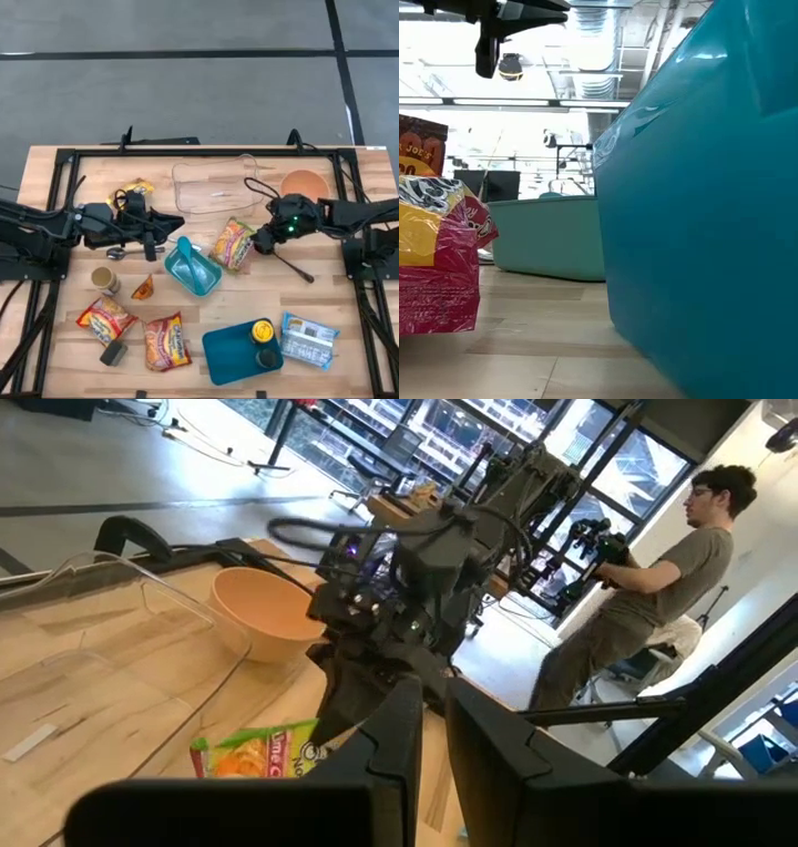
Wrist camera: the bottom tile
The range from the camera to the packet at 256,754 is 14.3 inches.
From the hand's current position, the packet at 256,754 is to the left.
